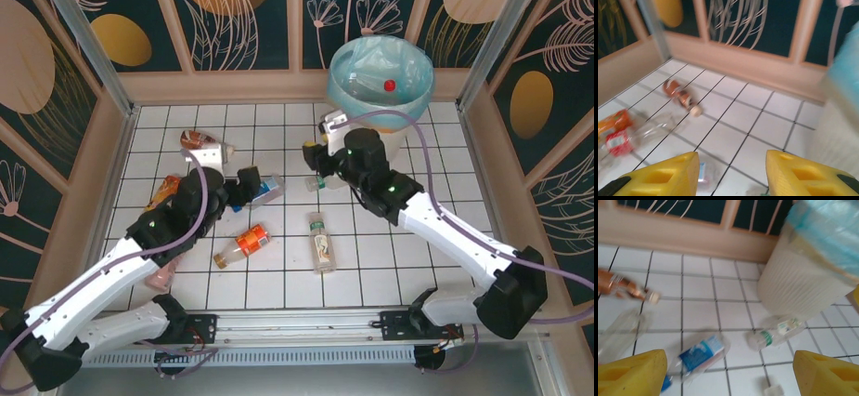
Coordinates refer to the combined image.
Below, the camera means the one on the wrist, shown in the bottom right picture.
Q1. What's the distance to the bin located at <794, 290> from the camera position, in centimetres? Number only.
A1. 41.8

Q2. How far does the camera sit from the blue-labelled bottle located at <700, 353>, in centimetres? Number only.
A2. 32.1

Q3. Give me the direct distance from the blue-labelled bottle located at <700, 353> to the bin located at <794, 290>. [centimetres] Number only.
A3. 28.0

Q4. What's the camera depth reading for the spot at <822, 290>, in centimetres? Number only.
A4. 38.1

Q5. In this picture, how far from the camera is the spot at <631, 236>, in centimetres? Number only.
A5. 53.2

